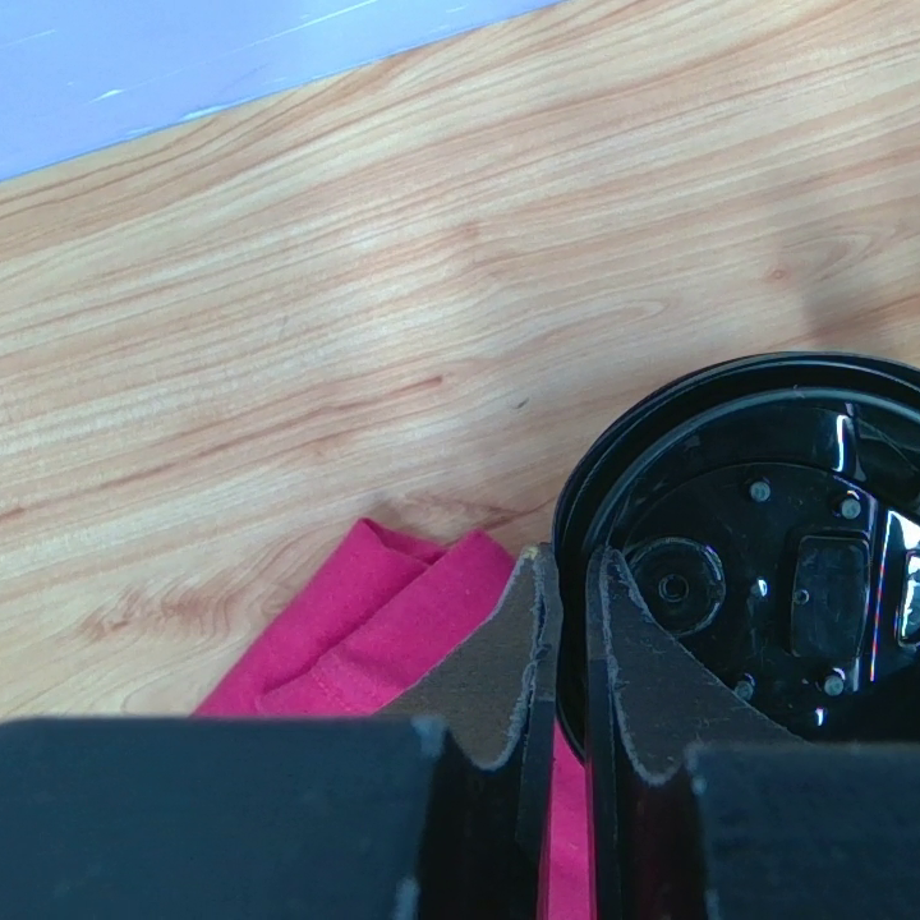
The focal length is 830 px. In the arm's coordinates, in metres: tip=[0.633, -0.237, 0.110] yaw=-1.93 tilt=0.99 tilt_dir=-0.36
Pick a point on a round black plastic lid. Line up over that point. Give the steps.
Round black plastic lid: pixel (845, 498)
Where the gripper would land: (574, 569)
Offset right in the picture ≈ 0.048 m
Offset up in the picture ≈ 0.014 m
Picture right, in the arm's axes = (cos(yaw), sin(yaw)) = (cos(-1.93), sin(-1.93)) = (-0.352, -0.936)
Picture up, in the arm's axes = (-sin(yaw), cos(yaw)) = (0.936, -0.352)
Move = offset right × picture right + offset up × picture up = 0.048 × (-0.352, -0.936) + 0.014 × (0.936, -0.352) = (-0.004, -0.050) m
Target = tip + move = (0.633, -0.237) + (-0.004, -0.050) = (0.629, -0.287) m
Distance to move = √((-0.004)² + (-0.050)²) = 0.050 m
Already lined up (within 0.02 m)? 0.050 ≥ 0.02, so no
